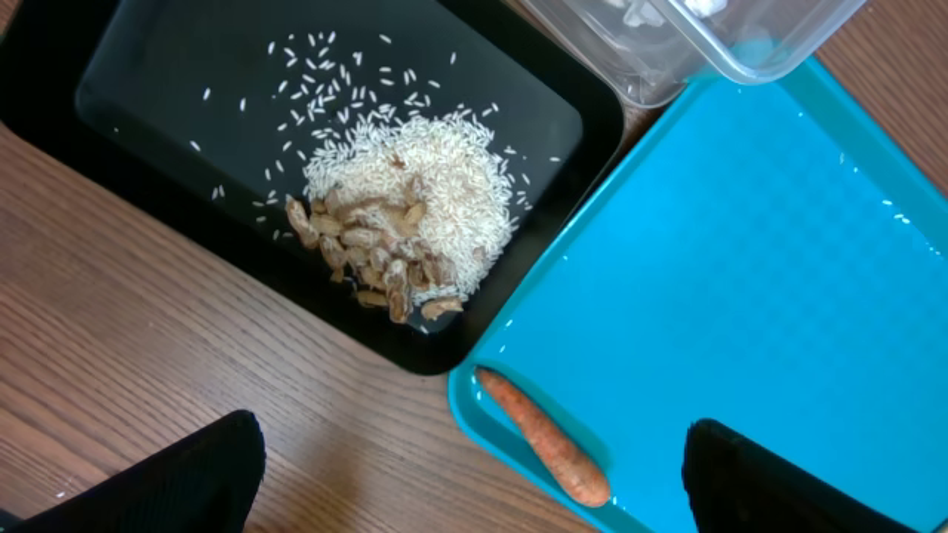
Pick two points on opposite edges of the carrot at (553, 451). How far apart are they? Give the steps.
True size ~ 12.0 cm
Edge pixels: (475, 373), (605, 503)
Apparent size = sqrt((605 - 475)**2 + (503 - 373)**2) = 184 px
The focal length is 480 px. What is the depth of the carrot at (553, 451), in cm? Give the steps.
Distance from the camera = focal length * true size / apparent size = 480 * 12.0 / 184 = 31.3 cm
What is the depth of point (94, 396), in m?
0.304
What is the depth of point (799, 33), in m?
0.189
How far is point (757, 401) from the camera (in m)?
0.333
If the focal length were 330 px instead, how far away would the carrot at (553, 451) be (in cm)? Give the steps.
Distance from the camera = focal length * true size / apparent size = 330 * 12.0 / 184 = 21.5 cm
